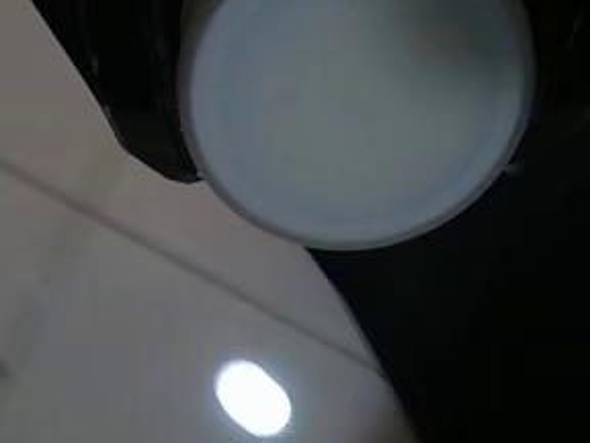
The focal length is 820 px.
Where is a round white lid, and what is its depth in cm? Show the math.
Pixel: (355, 81)
Opposite edges: (183, 89), (531, 89)
Size in pixels = 531 - 183 = 348 px
Physical size: about 3.2 cm
Distance = focal length * physical size / size in pixels = 820 * 3.2 / 348 = 7.5 cm
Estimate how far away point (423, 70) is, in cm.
7.5
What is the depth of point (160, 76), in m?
0.084
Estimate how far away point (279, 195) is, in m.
0.083
